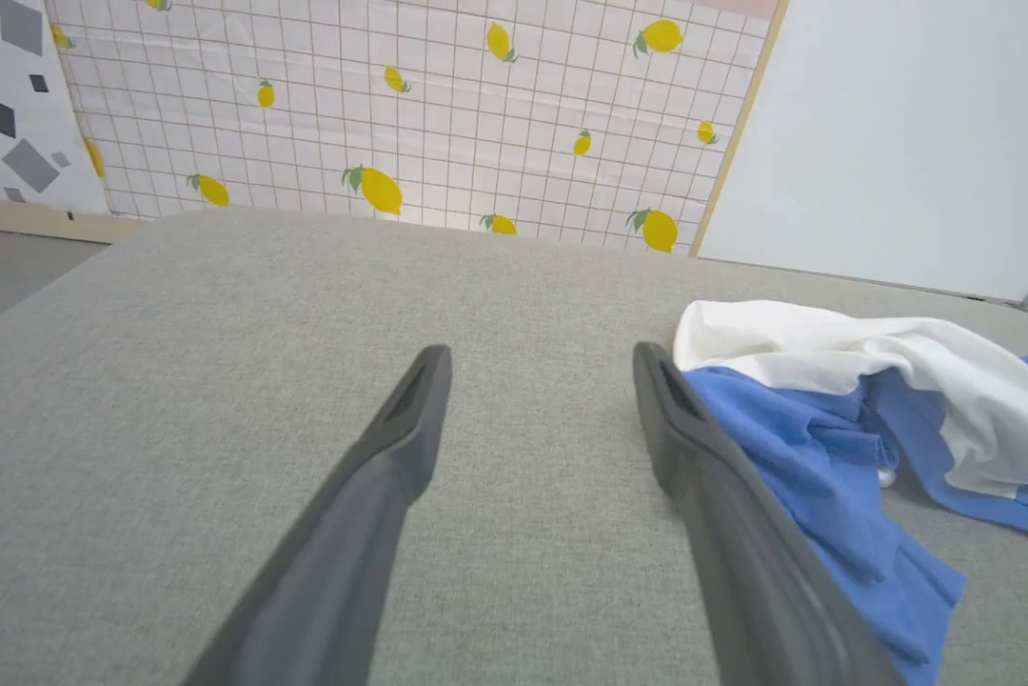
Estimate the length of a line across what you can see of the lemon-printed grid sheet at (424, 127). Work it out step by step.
Real size ≈ 125.4 cm
Endpoints: (82, 127), (732, 127)
Size in pixels = 732 - 82 = 650 px
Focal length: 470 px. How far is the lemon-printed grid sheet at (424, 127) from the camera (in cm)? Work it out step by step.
Depth = focal length * real size / size in pixels = 470 * 125.4 / 650 = 90.7 cm
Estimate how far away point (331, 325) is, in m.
0.299
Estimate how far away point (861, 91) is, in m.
1.024
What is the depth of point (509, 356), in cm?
29.4
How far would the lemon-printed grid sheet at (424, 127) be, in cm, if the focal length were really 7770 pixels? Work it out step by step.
Depth = focal length * real size / size in pixels = 7770 * 125.4 / 650 = 1499.0 cm
